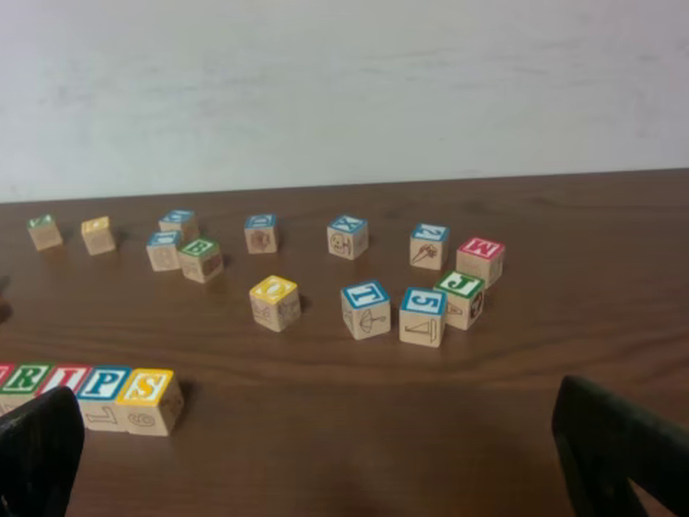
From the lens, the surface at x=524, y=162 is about 0.61 m away.
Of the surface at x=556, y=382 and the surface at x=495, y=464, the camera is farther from the surface at x=556, y=382.
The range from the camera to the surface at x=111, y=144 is 0.61 m.
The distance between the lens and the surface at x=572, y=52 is 0.54 m.
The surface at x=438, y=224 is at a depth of 0.52 m.
